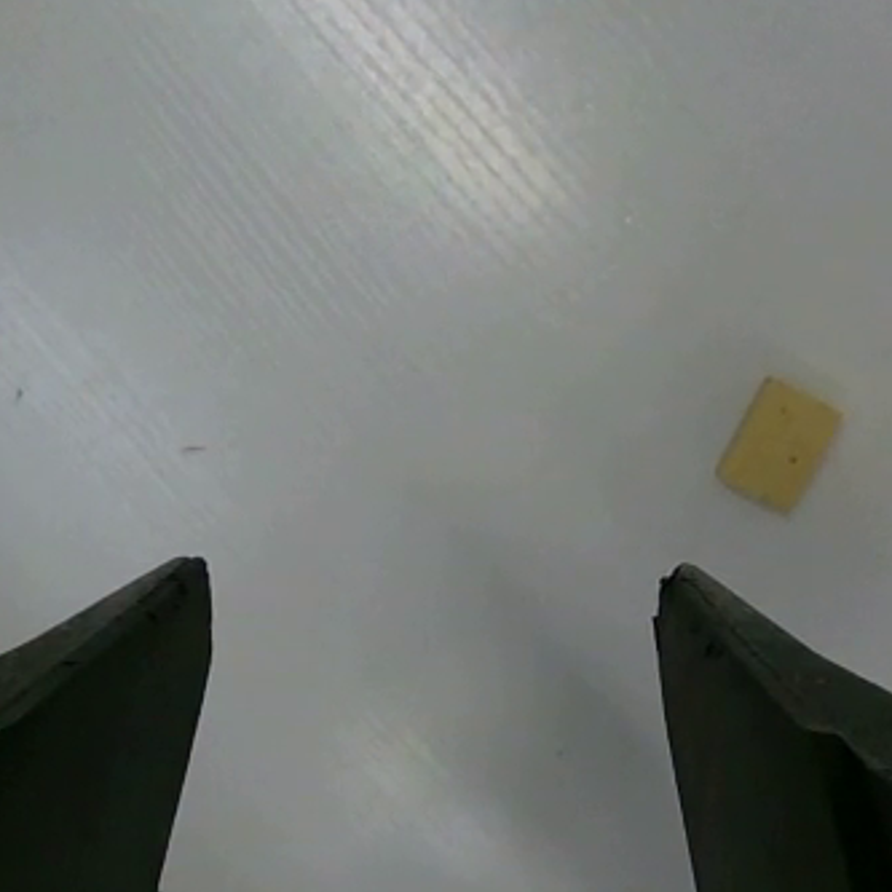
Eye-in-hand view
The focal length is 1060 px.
Query: How far to the side of the end effector does the small pale-yellow eraser-like block lie?
Result: right 9.1 centimetres
Query: Tell me whether the jaws would still fall short of the small pale-yellow eraser-like block once pushed 14 centimetres along their axis. Return a boolean.
Result: false
